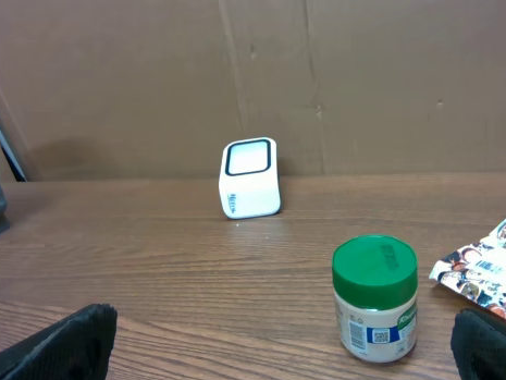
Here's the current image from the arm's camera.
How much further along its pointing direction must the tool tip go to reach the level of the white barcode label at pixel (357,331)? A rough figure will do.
Around 13 cm forward.
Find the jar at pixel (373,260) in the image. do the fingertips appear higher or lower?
The fingertips are lower in the image.
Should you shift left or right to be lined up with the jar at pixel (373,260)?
Should be right.
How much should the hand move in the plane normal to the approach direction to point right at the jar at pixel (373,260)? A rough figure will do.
It's 7 cm right and 9 cm down in the gripper's frame.
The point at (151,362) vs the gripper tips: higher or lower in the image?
In the image, the point at (151,362) appears lower than the gripper tips.
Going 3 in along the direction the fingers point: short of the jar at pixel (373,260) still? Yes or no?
yes
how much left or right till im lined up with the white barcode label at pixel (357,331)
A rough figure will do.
Something like 6 cm right.
